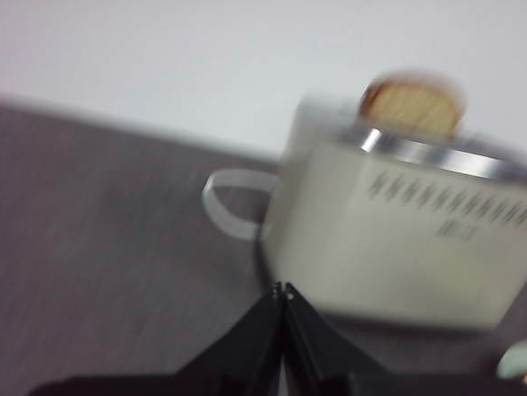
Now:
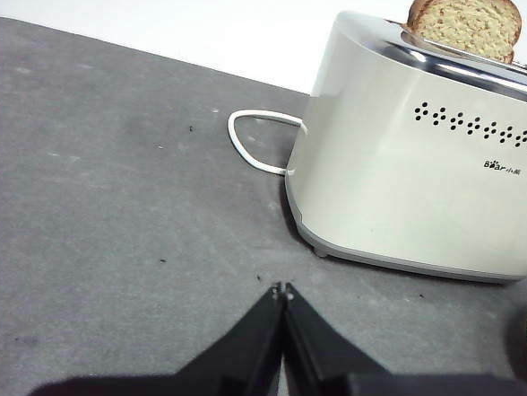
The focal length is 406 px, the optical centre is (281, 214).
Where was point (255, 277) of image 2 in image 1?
hidden
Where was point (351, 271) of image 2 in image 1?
hidden
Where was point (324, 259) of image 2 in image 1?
hidden
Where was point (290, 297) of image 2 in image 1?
on the gripper
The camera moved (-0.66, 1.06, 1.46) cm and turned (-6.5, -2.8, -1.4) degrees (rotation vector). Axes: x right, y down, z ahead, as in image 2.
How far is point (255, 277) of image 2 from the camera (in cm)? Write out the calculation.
Same point in image 1: hidden, so can't triangulate
Depth by eye ≈ 31.9 cm
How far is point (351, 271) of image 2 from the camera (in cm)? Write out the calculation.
Same point in image 1: hidden, so can't triangulate
Depth by eye ≈ 35.7 cm
